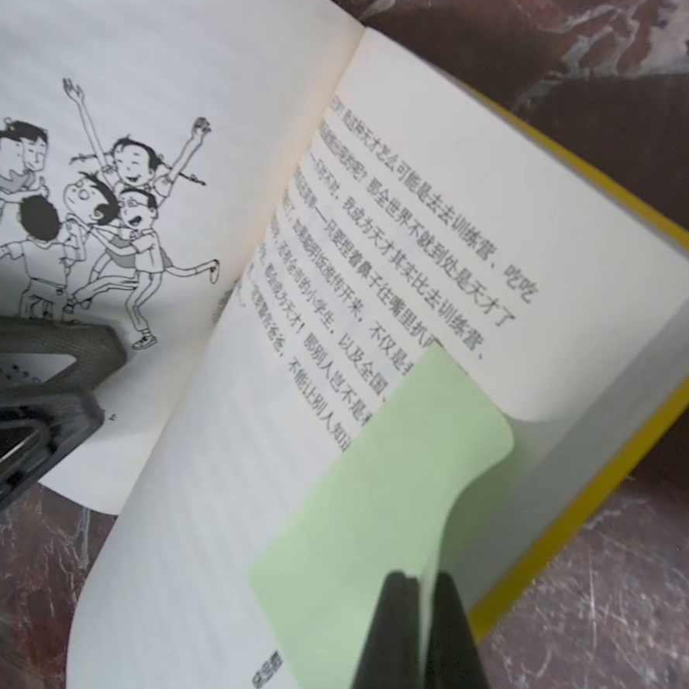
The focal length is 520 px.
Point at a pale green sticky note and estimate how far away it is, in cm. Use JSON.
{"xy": [363, 529], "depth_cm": 11.8}
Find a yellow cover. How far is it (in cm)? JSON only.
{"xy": [492, 607], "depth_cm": 10.3}
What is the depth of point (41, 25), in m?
0.147
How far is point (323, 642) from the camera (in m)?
0.117
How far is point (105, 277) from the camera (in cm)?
17.7
